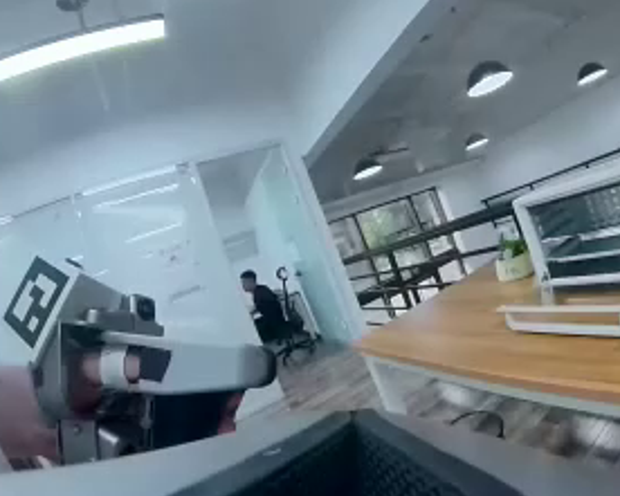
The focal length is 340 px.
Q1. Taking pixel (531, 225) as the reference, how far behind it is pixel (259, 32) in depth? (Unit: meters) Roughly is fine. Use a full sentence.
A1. Along the viewing axis, pixel (259, 32) lies beyond pixel (531, 225) by 2.2m.

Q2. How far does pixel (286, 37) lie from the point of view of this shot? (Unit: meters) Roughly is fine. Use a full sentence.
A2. Pixel (286, 37) lies at roughly 3.1m from the camera.

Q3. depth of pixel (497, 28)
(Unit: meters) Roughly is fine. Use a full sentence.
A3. Judging by eye, pixel (497, 28) is 3.6m from the camera.

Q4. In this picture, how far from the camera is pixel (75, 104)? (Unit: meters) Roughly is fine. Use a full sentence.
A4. Judging by eye, pixel (75, 104) is 2.8m from the camera.

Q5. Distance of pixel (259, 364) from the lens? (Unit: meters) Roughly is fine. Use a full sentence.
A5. The camera sees pixel (259, 364) at a depth of 0.2m.

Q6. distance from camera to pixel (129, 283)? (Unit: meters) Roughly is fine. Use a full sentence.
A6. Pixel (129, 283) is at a depth of 3.0m.

